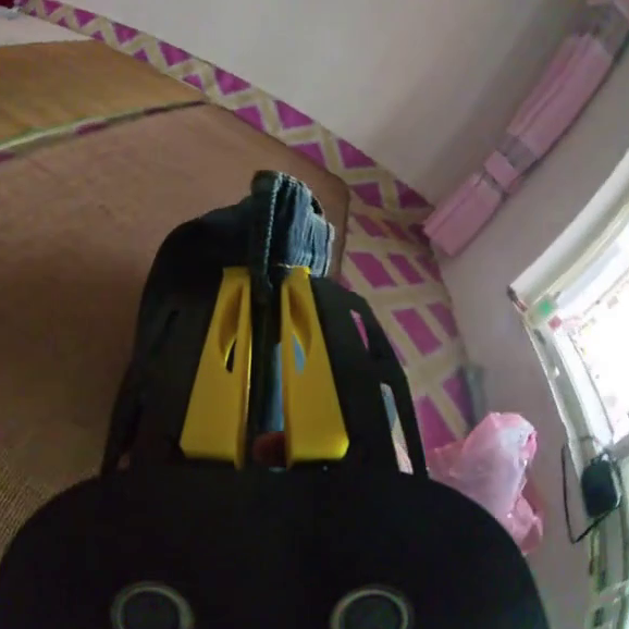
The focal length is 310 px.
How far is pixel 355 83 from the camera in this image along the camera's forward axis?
50.76 inches

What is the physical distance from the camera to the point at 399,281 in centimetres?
118.1

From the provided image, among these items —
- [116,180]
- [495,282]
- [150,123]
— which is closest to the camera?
[116,180]

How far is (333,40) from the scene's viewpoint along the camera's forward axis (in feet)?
3.787

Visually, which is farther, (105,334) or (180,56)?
(180,56)

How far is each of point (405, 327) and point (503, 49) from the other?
1.524 meters

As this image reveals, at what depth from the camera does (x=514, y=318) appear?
3.354 ft

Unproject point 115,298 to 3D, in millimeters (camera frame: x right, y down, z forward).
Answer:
(-348, -18, 474)

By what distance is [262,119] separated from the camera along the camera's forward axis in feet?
4.681

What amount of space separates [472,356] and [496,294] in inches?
10.46

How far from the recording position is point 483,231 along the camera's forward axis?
4.498ft

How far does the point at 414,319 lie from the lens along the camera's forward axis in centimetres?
106.6

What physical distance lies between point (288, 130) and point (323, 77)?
0.340 metres

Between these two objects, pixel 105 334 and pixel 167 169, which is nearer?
pixel 105 334

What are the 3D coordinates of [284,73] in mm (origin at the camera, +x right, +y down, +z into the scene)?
(-123, -1232, 1281)

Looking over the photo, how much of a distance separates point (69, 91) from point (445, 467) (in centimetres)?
156.0

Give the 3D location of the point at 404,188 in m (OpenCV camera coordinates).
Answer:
(0.523, -0.687, 1.622)

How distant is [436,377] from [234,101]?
1.615 m

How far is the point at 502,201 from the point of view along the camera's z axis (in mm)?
1301

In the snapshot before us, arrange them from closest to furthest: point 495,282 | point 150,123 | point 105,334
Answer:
point 105,334, point 150,123, point 495,282

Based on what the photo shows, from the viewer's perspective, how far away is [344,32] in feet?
3.671

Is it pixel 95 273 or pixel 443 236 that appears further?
pixel 443 236

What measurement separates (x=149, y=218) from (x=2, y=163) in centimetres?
40.4
